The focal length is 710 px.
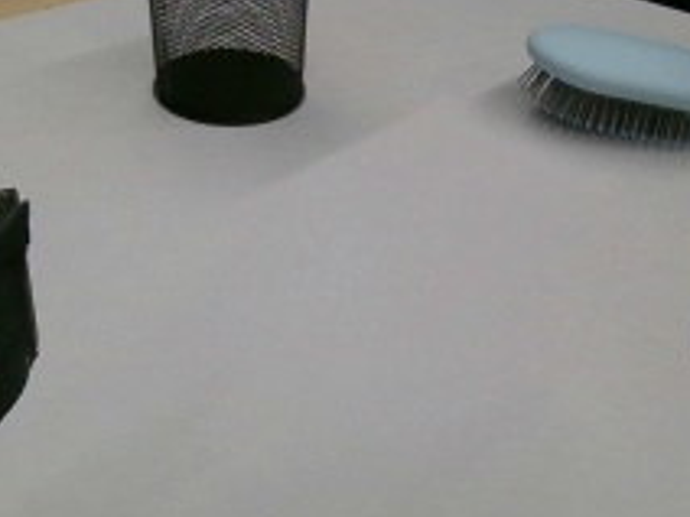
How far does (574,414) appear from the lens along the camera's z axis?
23.4cm

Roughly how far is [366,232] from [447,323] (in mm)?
59

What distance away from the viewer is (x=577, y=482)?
21.3cm

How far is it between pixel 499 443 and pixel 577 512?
0.093 feet

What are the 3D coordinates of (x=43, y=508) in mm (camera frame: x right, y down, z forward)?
(-80, 67, 189)

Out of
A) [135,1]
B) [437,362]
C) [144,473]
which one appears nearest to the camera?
[144,473]

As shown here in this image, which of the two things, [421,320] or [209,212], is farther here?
[209,212]

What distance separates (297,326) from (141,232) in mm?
81

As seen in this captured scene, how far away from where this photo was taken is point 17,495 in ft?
0.63

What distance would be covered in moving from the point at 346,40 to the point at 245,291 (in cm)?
25.4

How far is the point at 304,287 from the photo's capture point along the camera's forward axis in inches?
10.53

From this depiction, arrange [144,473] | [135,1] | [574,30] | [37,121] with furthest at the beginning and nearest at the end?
[135,1]
[574,30]
[37,121]
[144,473]

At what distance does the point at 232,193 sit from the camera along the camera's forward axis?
311 millimetres

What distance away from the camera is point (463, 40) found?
479mm

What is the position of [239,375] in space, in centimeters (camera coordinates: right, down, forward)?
(-3.5, 3.8, 23.2)

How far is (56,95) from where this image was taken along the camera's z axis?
1.202 feet

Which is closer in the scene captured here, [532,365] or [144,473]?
[144,473]

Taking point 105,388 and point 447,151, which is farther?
point 447,151

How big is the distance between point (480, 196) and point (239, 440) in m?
0.17

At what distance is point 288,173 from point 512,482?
0.571ft

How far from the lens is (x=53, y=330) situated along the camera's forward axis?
0.24 metres

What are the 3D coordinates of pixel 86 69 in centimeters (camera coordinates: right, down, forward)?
(-14.8, -10.8, 39.4)

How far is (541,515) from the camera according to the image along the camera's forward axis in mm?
204
